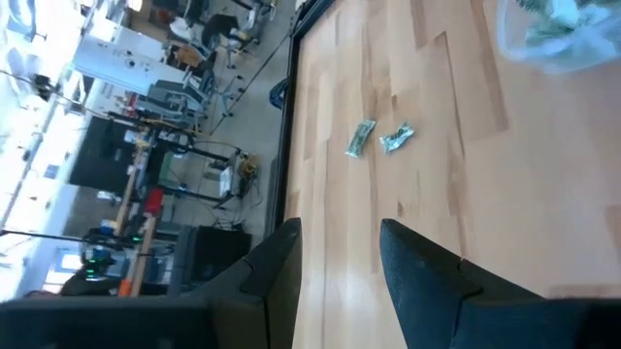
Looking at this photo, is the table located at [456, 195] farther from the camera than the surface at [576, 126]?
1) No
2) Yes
2) Yes
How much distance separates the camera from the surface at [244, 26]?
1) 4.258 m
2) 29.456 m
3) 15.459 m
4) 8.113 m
1) 4.258 m
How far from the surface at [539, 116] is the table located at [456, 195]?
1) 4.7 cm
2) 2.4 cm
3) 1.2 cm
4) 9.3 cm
4) 9.3 cm
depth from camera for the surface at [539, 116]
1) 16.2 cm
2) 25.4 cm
2) 25.4 cm
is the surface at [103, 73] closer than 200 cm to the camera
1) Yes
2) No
2) No
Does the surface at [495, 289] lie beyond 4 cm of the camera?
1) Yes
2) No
1) Yes
